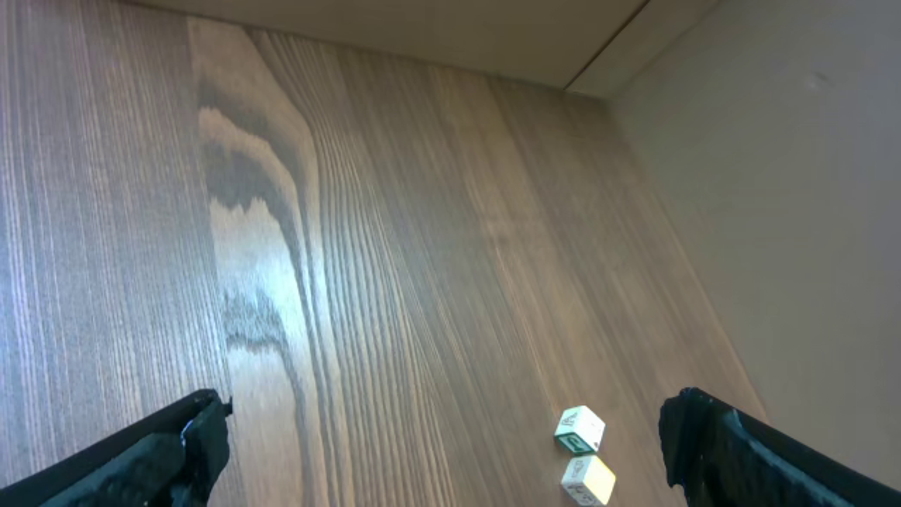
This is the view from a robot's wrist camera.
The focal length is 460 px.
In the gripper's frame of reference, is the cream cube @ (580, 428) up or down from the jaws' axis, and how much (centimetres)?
The gripper should go 25.3 centimetres down.
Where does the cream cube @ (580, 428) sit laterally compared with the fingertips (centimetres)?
My estimate is 11.8 centimetres to the right.
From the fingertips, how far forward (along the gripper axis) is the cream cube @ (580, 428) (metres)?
Roughly 0.232 metres ahead of the tips.
